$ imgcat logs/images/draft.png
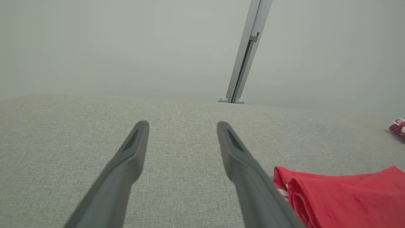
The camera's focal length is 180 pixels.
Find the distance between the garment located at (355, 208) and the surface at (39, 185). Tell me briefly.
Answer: Approximately 38.9 cm.
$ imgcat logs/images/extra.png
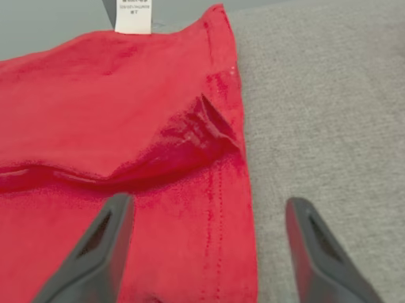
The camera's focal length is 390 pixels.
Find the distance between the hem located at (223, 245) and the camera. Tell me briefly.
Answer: Estimated at 14.2 cm.
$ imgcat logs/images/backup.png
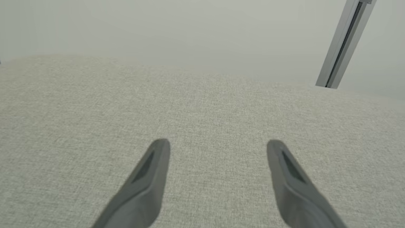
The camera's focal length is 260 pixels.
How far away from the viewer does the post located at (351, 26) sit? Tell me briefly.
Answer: I'd say 64.8 cm.
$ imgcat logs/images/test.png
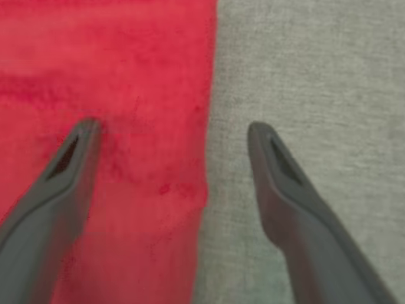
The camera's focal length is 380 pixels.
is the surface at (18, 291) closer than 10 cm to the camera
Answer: yep
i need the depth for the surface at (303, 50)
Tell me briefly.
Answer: It's roughly 13.5 cm from the lens.
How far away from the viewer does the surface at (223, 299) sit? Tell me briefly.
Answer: Its depth is about 11.4 cm.
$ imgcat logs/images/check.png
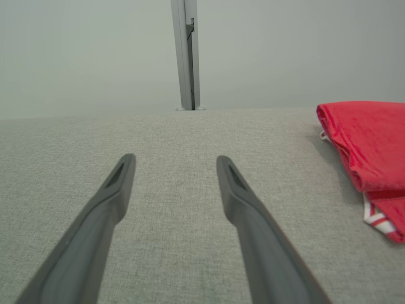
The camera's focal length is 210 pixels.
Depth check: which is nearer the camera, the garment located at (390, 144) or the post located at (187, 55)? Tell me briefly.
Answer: The garment is in front.
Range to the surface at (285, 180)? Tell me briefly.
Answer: Estimated at 23.0 cm.
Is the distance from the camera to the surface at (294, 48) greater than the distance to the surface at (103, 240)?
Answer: yep
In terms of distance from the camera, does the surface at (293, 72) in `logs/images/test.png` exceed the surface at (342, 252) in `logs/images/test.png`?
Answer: yep
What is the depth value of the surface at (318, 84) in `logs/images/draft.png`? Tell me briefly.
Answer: The depth is 79.5 cm.
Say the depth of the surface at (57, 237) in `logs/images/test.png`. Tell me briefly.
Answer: Roughly 7.7 cm from the viewpoint.
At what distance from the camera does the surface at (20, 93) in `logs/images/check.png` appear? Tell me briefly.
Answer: It's roughly 72.4 cm from the lens.
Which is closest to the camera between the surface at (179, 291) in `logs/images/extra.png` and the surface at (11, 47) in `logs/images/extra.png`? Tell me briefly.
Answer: Closer: the surface at (179, 291) in `logs/images/extra.png`
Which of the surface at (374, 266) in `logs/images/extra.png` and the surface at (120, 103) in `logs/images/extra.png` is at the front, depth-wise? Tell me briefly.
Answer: Should be the surface at (374, 266) in `logs/images/extra.png`.
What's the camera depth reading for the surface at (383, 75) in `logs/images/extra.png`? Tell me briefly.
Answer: Approximately 21.6 cm.
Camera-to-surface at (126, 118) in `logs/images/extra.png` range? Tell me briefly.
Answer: Approximately 21.9 cm.
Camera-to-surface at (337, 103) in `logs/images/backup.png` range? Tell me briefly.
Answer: Its depth is about 36.0 cm.
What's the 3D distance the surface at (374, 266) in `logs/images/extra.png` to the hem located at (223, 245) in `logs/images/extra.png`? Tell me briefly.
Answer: Roughly 5.4 cm.
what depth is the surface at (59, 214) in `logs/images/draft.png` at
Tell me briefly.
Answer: Close to 16.6 cm.
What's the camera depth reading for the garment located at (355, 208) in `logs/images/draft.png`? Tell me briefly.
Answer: Around 23.7 cm.
